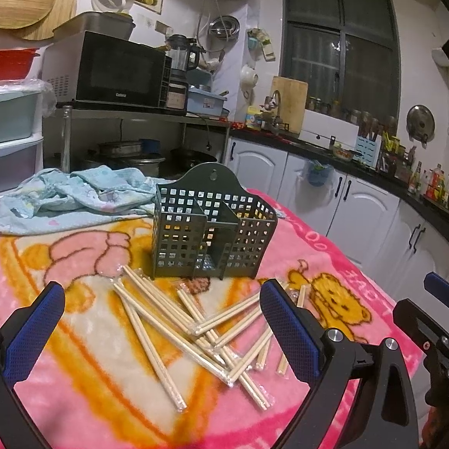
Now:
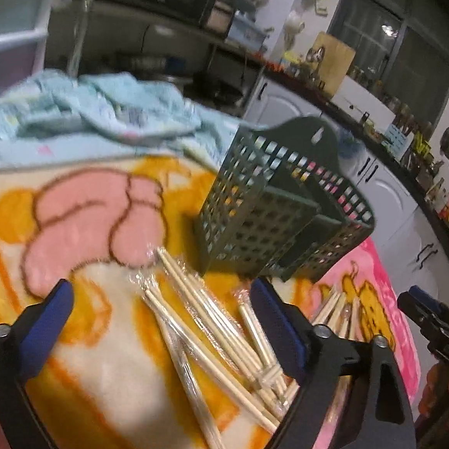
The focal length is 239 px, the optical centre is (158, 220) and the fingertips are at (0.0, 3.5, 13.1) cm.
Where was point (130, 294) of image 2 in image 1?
[106, 288]
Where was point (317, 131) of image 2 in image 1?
[213, 172]
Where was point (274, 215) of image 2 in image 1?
[179, 228]
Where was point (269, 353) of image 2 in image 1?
[201, 316]
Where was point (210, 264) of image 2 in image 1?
[155, 270]
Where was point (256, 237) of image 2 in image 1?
[176, 245]
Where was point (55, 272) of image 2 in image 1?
[63, 281]
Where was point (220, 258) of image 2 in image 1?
[160, 265]
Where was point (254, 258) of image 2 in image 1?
[185, 262]
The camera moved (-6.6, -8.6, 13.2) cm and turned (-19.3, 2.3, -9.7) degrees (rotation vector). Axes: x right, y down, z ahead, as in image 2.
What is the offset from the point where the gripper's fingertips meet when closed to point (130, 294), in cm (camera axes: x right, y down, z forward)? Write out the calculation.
Same point in image 1: (106, 288)
Lens distortion: small
Corrected for the turn = (106, 288) rotated by (19.3, -2.3, 9.7) degrees = (94, 196)
Disparity in y = 196 - 294 = -98 px
Pixels from centre = 196 - 220 = -24 px
Depth = (focal length * move down - pixels from centre * move ahead) / disparity = (239 * (-8.6) - (-24) * 13.2) / (-98) = (-2055.4 - (-316.8)) / (-98) = -1738.6 / (-98) = 17.7 cm
Right of the camera ~ -2.2 cm
Down from the camera ~ 5.7 cm
From the fingertips = (right, down, depth) - fingertips = (-2.2, 5.7, 17.7) - (0.0, 3.5, 13.1) = (-2.2, 2.2, 4.6) cm
Between the fingers? no
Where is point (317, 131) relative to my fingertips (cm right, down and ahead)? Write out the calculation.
Same point in image 1: (213, 172)
Lens distortion: too large to triangulate
Depth ~ 18.6 cm
Right of the camera ~ 15.8 cm
Down from the camera ~ -8.8 cm
From the fingertips = (right, down, depth) - fingertips = (15.8, -8.8, 18.6) - (0.0, 3.5, 13.1) = (15.8, -12.3, 5.5) cm
Between the fingers? no
